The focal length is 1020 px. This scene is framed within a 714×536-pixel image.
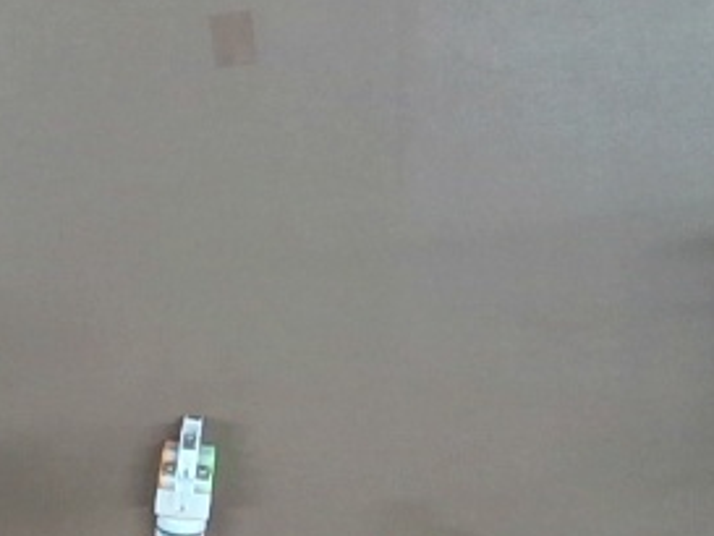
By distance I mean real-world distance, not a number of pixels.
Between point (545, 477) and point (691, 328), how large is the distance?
0.402 feet

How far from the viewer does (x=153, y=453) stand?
0.585 metres

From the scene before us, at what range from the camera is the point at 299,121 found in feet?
1.885

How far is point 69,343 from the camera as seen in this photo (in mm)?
572

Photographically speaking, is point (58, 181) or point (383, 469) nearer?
point (58, 181)

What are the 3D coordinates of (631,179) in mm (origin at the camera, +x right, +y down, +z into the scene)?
(157, -51, 603)

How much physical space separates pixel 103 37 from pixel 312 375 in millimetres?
227

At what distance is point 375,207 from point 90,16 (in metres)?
0.194

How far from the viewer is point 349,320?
23.26 inches

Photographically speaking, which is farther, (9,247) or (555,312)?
(555,312)

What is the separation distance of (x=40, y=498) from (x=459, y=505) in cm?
24.6

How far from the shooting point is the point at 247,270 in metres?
0.580

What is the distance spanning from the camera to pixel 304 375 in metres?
0.591

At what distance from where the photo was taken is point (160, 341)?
57.9cm

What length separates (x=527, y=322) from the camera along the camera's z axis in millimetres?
604

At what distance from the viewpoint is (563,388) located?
611mm

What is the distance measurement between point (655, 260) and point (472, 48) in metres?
0.163

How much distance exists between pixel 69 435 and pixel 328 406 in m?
0.152

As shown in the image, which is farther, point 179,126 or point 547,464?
point 547,464

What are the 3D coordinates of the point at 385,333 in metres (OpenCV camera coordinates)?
(0.015, 0.038, 0.594)

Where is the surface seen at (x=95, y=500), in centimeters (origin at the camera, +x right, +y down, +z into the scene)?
(-15.4, 13.7, 58.4)
